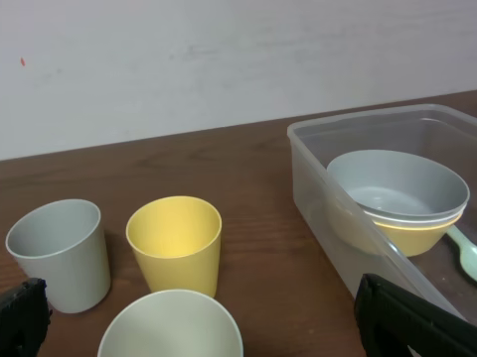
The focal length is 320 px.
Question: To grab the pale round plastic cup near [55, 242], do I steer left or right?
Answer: left

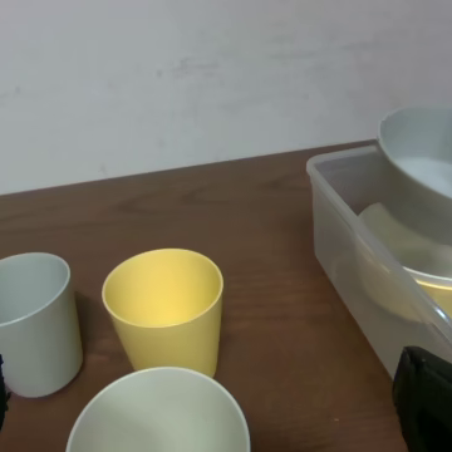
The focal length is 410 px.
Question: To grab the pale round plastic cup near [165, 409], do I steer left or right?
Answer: left

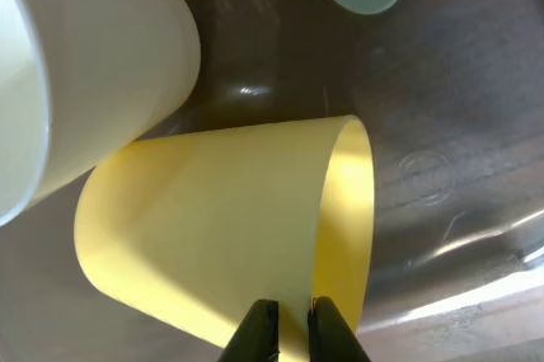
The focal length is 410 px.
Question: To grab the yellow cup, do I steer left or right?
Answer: left

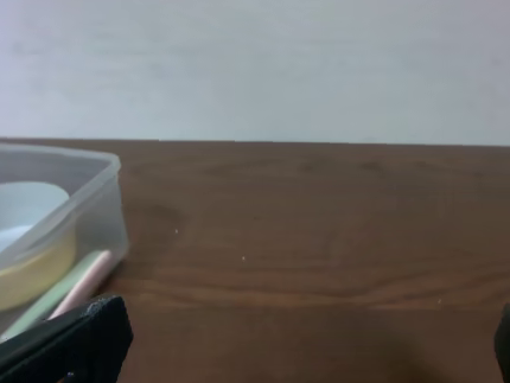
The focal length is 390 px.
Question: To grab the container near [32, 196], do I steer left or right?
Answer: left

